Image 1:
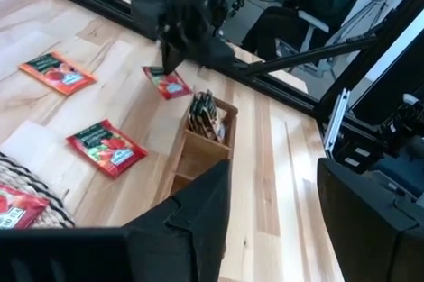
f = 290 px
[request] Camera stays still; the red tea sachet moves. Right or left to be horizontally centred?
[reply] right
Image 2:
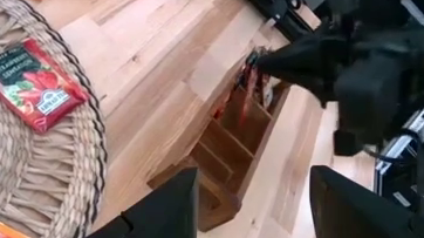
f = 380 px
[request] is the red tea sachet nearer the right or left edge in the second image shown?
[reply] left
